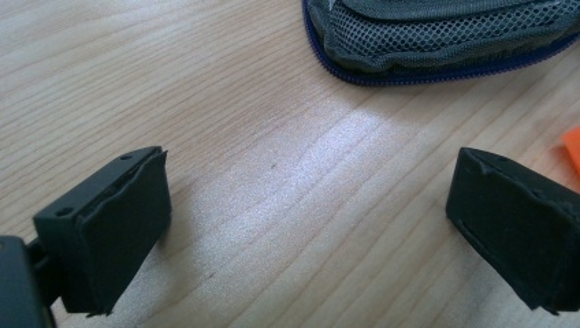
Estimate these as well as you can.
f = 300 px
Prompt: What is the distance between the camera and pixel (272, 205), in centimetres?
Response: Along the camera's viewing axis, pixel (272, 205) is 9.8 centimetres out.

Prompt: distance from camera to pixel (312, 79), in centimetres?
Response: The estimated depth of pixel (312, 79) from the camera is 11.9 centimetres.

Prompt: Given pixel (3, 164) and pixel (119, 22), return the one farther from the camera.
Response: Of pixel (3, 164) and pixel (119, 22), the one with the larger depth is pixel (119, 22).

